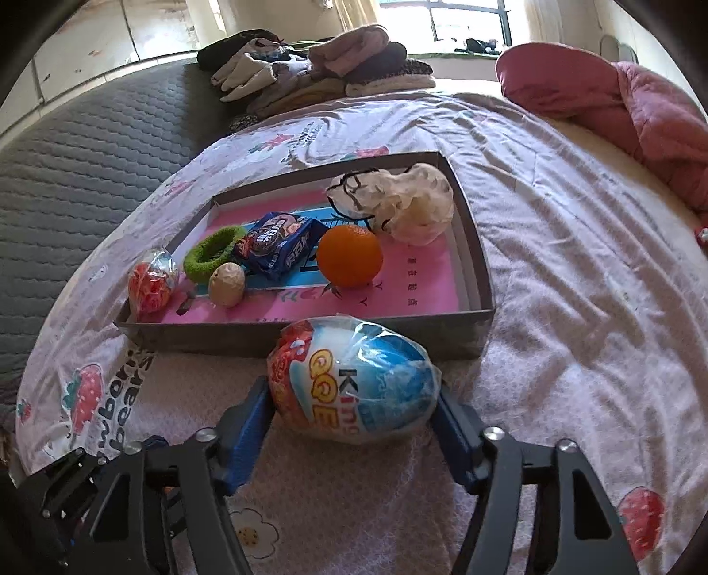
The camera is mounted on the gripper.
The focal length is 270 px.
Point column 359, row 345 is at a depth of 91 millimetres.
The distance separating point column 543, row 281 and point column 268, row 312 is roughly 187 millimetres.
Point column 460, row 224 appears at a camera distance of 176 millimetres.
